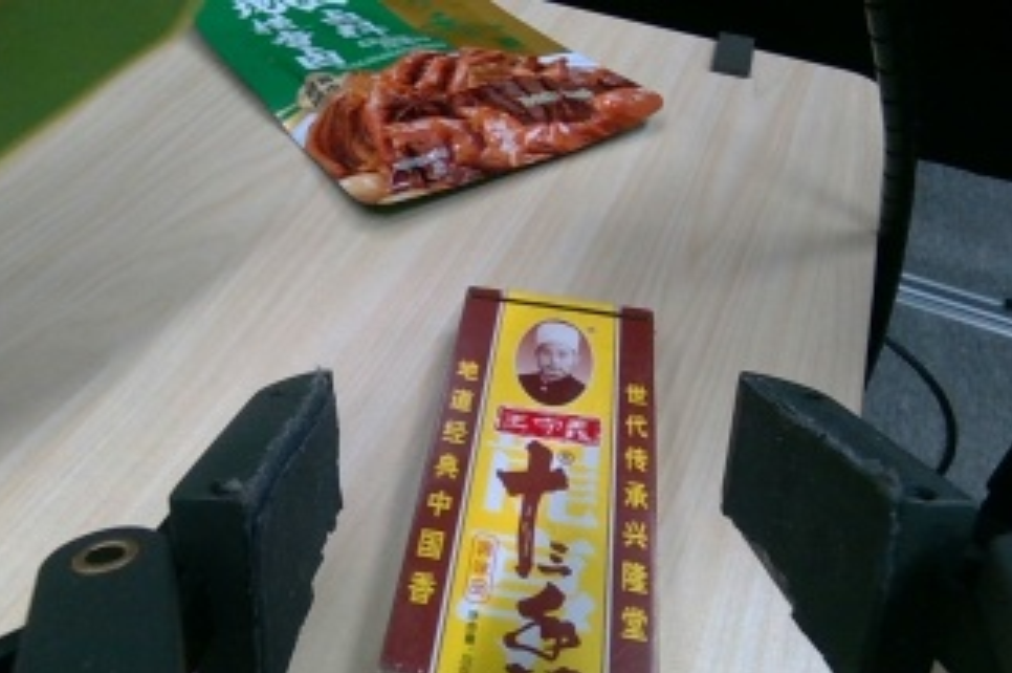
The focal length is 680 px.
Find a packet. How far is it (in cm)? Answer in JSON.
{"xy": [425, 95], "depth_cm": 31.1}
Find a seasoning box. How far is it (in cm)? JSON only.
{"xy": [523, 627], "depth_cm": 14.8}
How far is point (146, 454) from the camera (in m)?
0.199
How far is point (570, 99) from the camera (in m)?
0.324
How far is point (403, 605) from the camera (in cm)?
14.9
